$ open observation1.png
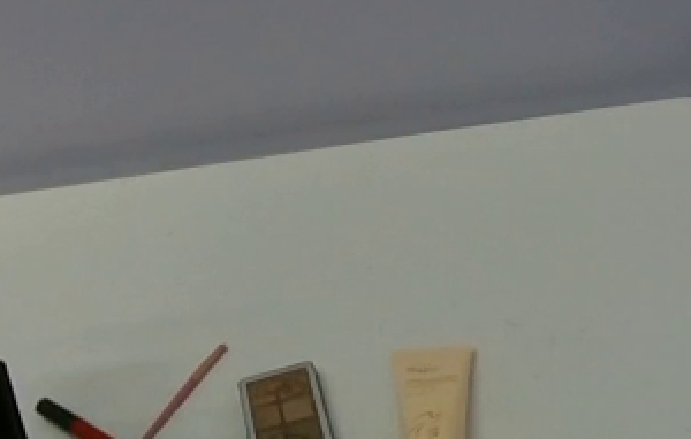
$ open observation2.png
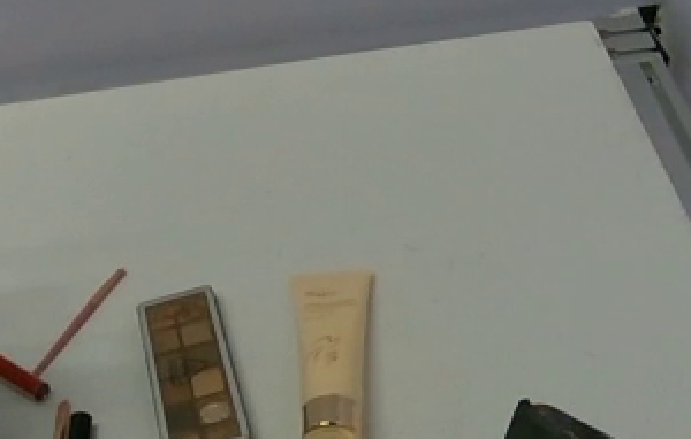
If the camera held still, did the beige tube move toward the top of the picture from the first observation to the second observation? Yes.
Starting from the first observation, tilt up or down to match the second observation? Down.
